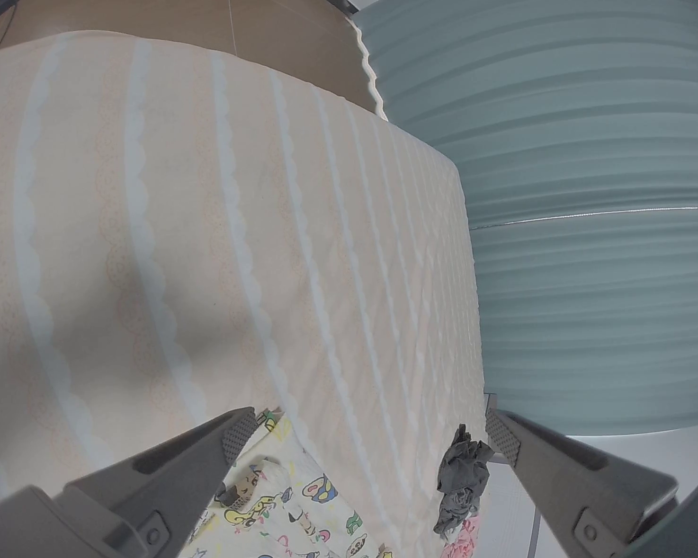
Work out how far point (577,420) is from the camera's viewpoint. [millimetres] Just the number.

1201

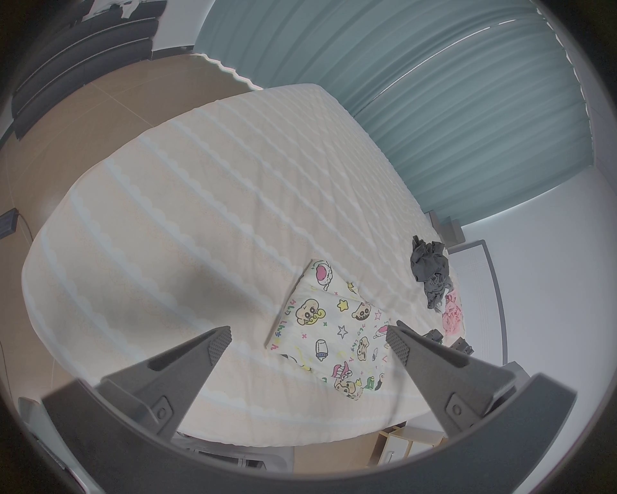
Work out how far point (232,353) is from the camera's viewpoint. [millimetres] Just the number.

189

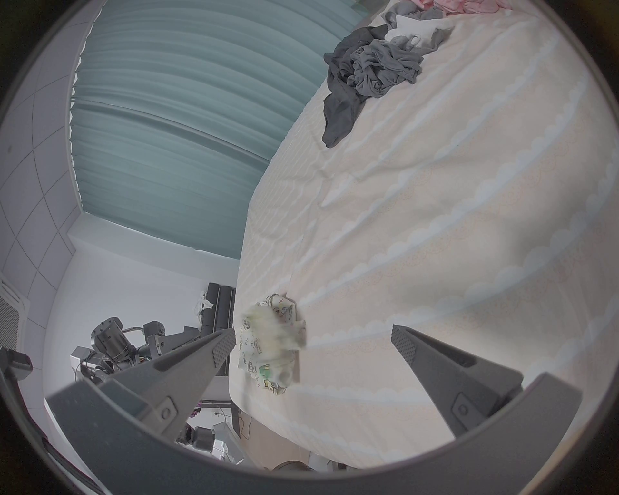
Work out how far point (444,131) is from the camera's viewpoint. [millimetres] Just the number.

145

